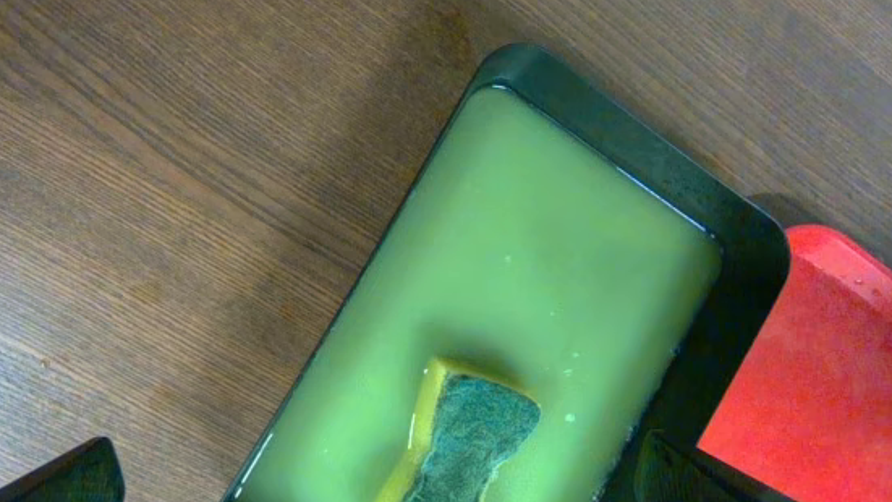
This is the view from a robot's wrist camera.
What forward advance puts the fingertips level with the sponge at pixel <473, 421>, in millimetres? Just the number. 122
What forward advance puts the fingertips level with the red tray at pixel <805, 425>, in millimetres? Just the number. 172
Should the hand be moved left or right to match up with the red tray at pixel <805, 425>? right
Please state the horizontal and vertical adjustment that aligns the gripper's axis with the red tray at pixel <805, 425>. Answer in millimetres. 254 right, 145 down
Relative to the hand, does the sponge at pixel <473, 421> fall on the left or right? right
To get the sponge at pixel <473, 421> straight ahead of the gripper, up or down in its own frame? down
